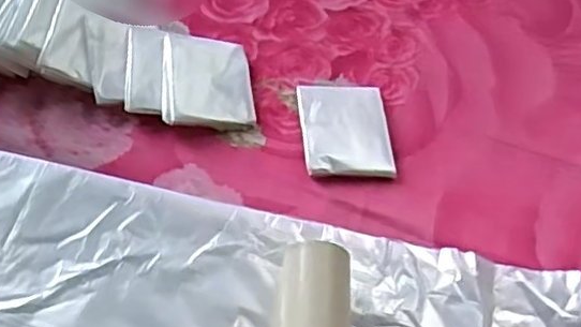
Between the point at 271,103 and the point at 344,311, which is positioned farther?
the point at 271,103

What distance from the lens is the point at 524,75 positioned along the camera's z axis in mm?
550

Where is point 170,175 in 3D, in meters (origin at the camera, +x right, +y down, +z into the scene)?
(-0.083, 0.008, 0.453)

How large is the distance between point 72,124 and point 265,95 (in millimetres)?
147

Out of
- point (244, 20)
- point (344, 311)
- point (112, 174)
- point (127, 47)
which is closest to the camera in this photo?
point (344, 311)

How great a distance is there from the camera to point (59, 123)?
46.5 cm

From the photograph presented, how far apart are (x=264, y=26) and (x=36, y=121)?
20.4 centimetres

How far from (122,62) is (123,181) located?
0.343 feet

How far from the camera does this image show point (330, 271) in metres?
0.383

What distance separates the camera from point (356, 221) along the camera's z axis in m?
0.448

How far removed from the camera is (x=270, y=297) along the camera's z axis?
0.399 metres

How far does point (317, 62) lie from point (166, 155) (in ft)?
0.497

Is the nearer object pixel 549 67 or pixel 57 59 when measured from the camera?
pixel 57 59

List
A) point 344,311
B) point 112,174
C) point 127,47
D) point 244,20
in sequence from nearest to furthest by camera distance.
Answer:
point 344,311 < point 112,174 < point 127,47 < point 244,20

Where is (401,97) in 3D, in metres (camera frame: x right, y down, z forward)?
(0.085, -0.052, 0.521)

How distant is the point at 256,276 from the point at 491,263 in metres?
0.148

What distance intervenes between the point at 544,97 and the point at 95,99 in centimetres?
34.5

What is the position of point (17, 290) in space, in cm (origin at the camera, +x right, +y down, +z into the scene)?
(-16.4, 7.7, 38.5)

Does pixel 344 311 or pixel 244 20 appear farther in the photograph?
pixel 244 20

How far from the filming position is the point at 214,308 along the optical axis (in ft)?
1.286

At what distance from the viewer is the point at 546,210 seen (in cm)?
47.0

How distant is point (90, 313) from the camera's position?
1.254 feet

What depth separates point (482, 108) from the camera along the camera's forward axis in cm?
52.3
